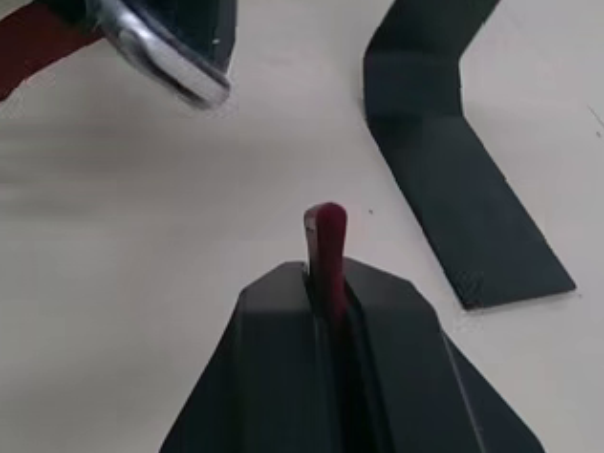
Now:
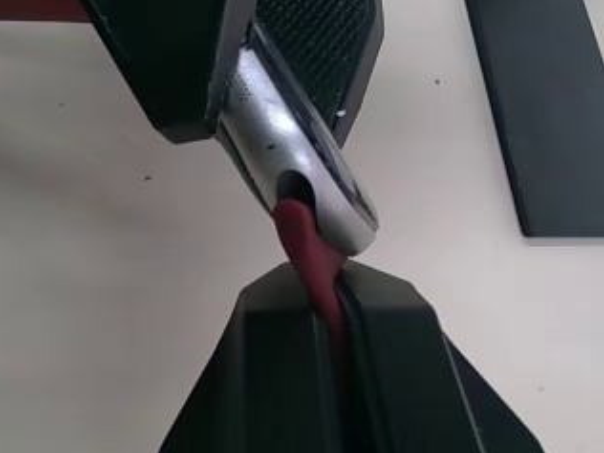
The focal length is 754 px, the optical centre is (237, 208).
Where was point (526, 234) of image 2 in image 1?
[467, 308]
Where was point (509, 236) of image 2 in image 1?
[453, 312]
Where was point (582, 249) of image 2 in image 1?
[516, 312]
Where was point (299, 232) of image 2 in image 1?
moved
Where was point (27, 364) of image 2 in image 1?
out of view
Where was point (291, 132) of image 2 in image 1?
moved
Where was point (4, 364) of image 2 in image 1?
out of view
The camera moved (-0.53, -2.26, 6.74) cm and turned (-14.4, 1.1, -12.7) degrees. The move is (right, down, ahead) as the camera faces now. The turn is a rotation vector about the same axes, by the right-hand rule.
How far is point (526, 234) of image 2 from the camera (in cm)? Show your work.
Same point in image 1: (467, 308)
Lens distortion: small
With the camera's turn undone = (467, 308) rotated by (14.4, -1.1, 12.7) degrees = (443, 165)
Disparity in x = 443 - 526 = -83 px
Pixels from centre = 443 - 237 = 206 px
Depth = (focal length * move right - pixels from centre * move ahead) / disparity = (754 * (-0.53) - 206 * 6.74) / (-83) = (-399.62 - 1388.44) / (-83) = -1788.06 / (-83) = 21.5 cm
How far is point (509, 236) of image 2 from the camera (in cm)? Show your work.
Same point in image 1: (453, 312)
Lens distortion: small
With the camera's turn undone = (453, 312) rotated by (14.4, -1.1, 12.7) degrees = (428, 166)
Disparity in x = 428 - 509 = -81 px
Pixels from centre = 428 - 237 = 191 px
Depth = (focal length * move right - pixels from centre * move ahead) / disparity = (754 * (-0.53) - 191 * 6.74) / (-81) = (-399.62 - 1287.34) / (-81) = -1686.96 / (-81) = 20.8 cm
